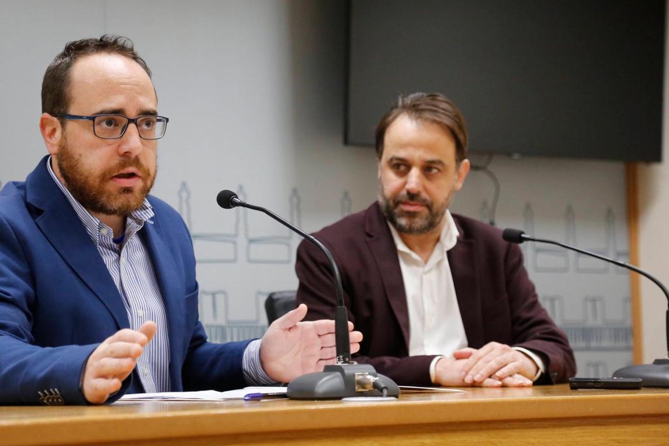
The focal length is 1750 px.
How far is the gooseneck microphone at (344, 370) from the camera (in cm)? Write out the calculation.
Opposite edges: (231, 190), (336, 399)
Physical size across the view: about 25.3 cm
Size in pixels = sqrt((336 - 231)^2 + (399 - 190)^2) = 234 px
Distance = focal length * physical size / size in pixels = 1750 * 25.3 / 234 = 189.2 cm
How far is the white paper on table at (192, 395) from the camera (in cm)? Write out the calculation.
Opposite edges: (119, 398), (286, 391)
Physical size across the view: about 18.7 cm
Size in pixels = sqrt((286 - 119)^2 + (398 - 391)^2) = 167 px
Distance = focal length * physical size / size in pixels = 1750 * 18.7 / 167 = 196.0 cm
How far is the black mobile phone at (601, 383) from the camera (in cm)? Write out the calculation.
Opposite edges: (569, 383), (642, 383)
Physical size across the view: about 8.8 cm
Size in pixels = 642 - 569 = 73 px
Distance = focal length * physical size / size in pixels = 1750 * 8.8 / 73 = 211.0 cm
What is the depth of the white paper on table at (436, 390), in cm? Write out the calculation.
Opposite edges: (399, 388), (462, 390)
Physical size across the view: about 7.6 cm
Size in pixels = sqrt((462 - 399)^2 + (390 - 388)^2) = 63 px
Distance = focal length * physical size / size in pixels = 1750 * 7.6 / 63 = 211.1 cm
